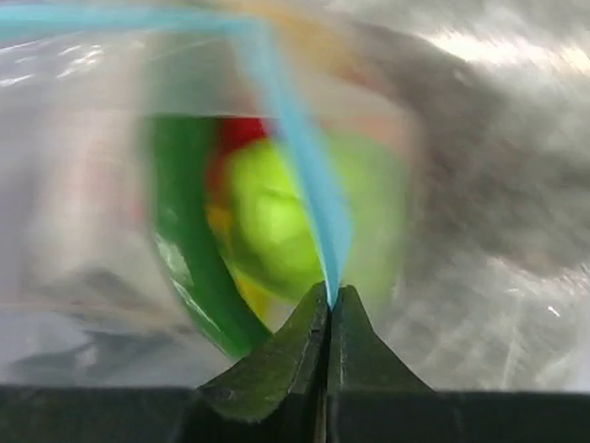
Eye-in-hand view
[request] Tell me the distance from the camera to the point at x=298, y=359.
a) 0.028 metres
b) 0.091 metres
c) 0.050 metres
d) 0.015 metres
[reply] b
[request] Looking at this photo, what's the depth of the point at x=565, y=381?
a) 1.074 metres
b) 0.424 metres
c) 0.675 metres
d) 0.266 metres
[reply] d
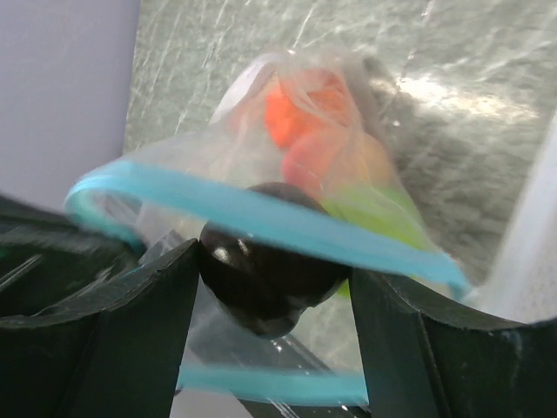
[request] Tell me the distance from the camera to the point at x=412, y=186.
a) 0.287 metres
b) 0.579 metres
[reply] a
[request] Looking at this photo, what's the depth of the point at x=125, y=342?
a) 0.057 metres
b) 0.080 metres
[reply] b
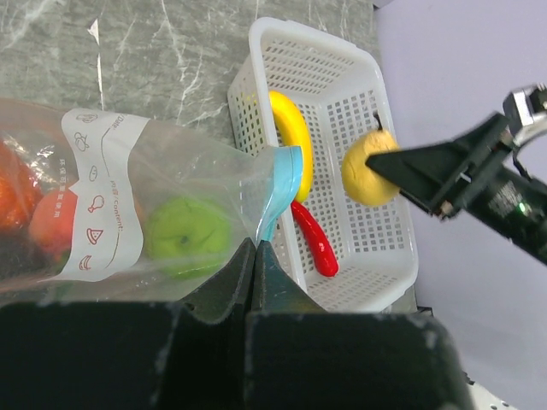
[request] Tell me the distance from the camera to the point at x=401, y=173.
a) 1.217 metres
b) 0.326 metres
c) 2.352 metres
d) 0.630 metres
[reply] b
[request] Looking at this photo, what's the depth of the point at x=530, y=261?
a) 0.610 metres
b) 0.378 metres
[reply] a
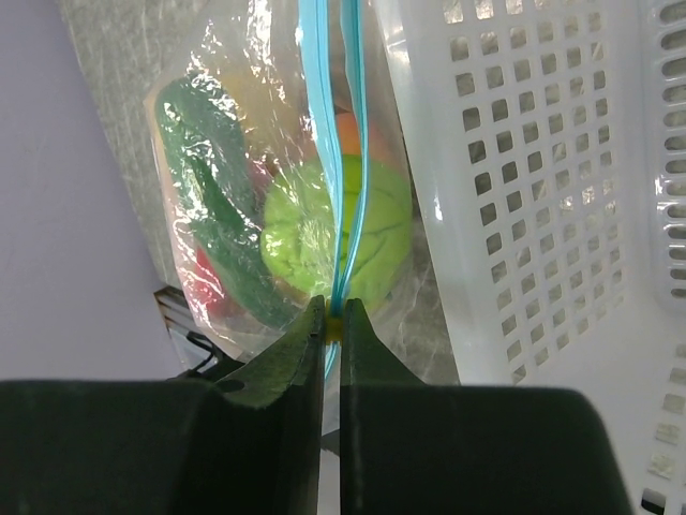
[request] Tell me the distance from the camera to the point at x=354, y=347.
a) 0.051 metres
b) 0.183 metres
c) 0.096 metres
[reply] c
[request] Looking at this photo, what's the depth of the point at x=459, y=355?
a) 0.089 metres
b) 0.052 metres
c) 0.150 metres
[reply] c
